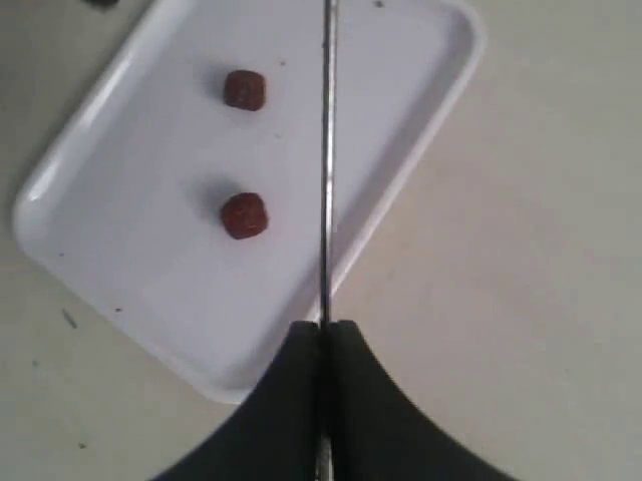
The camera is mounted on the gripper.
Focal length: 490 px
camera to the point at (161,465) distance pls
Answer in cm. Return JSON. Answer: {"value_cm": 26.5}
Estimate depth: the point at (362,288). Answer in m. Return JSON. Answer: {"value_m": 0.264}
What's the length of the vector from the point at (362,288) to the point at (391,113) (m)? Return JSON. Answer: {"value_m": 0.101}
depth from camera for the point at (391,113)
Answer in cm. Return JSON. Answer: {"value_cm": 28.3}
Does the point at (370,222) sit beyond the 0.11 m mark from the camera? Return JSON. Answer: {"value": true}
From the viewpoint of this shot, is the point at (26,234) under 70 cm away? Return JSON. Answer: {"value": true}
